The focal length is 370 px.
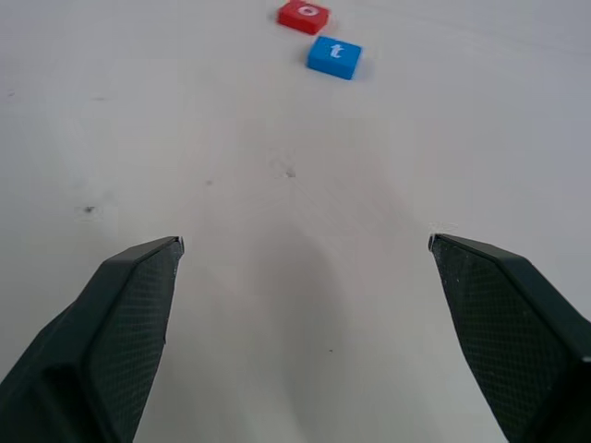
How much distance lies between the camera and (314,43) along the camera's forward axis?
0.244 metres

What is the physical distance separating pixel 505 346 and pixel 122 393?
7.2 cm

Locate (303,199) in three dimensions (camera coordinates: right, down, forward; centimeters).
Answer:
(0.6, -1.0, 17.1)

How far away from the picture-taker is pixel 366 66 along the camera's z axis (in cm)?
25.0

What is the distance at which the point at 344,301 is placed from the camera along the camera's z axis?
0.139 meters

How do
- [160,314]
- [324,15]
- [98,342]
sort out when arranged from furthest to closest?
[324,15], [160,314], [98,342]

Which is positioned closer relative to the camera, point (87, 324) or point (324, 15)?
point (87, 324)

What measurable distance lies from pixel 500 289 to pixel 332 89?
0.613 feet

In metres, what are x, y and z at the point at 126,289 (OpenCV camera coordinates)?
(-0.031, 0.013, 0.067)

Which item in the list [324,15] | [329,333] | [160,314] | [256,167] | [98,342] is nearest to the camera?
[98,342]

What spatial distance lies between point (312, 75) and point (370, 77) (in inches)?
1.55

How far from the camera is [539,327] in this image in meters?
0.061

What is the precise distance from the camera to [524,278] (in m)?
0.068

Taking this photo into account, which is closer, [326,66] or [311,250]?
[311,250]

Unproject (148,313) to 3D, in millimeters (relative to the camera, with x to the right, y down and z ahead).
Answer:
(-30, 20, 78)

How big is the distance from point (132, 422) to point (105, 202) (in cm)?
11.5

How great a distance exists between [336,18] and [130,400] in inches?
11.96

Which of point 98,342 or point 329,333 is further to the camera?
point 329,333

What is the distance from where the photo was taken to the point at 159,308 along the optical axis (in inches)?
3.34

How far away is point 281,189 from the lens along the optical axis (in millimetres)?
174

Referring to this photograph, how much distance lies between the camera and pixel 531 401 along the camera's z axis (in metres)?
0.062

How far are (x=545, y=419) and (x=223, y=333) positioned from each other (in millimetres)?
94

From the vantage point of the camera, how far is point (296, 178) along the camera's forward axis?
179 mm
